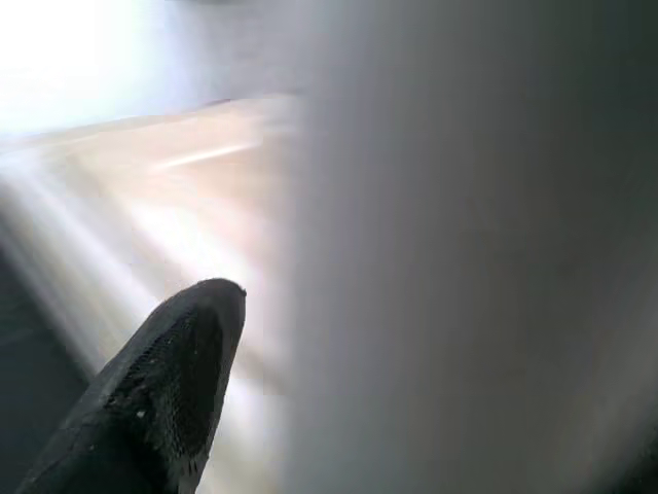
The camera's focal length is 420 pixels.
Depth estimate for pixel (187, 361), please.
2.8 in
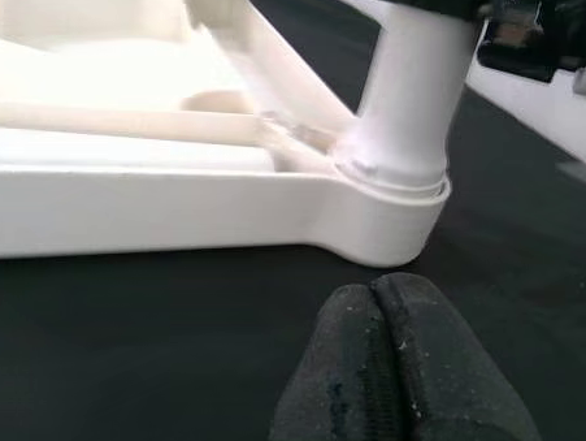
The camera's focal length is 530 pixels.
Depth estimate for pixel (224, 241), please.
9.2 in
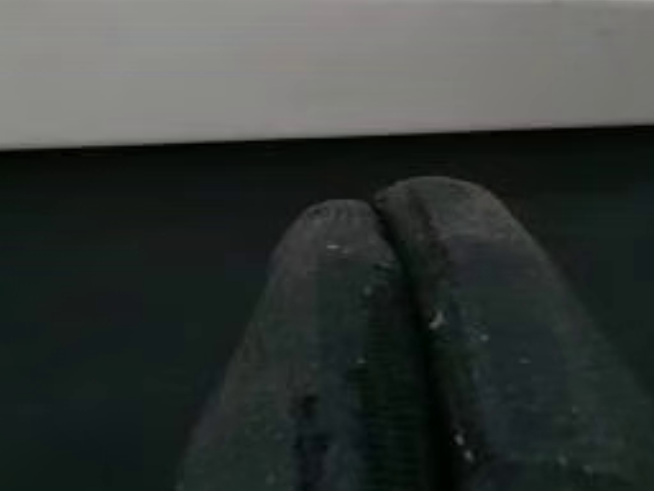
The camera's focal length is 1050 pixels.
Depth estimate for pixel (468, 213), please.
3.2 in
